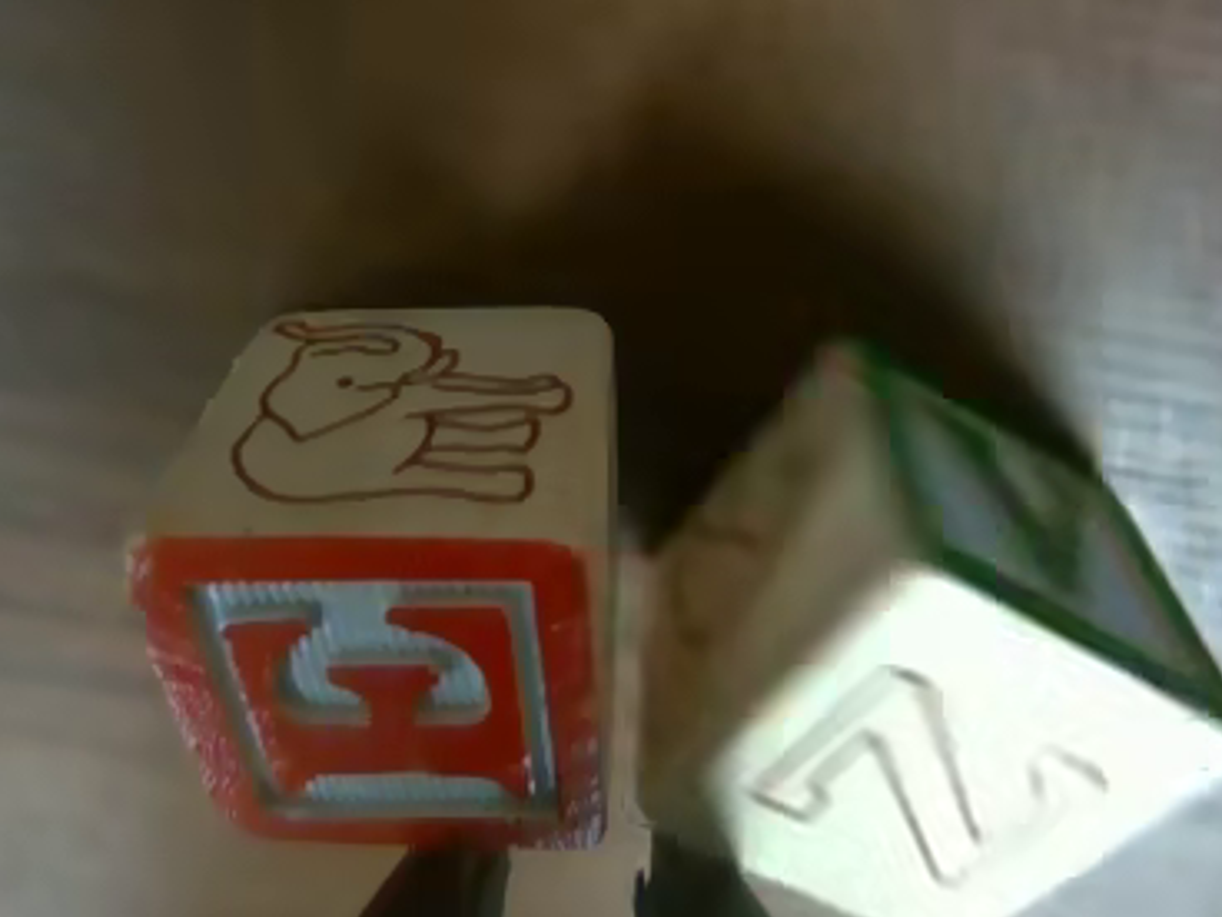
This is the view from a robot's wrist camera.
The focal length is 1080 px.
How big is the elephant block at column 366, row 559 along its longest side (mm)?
40
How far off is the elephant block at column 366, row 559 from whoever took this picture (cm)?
6
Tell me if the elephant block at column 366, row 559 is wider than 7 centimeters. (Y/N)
N
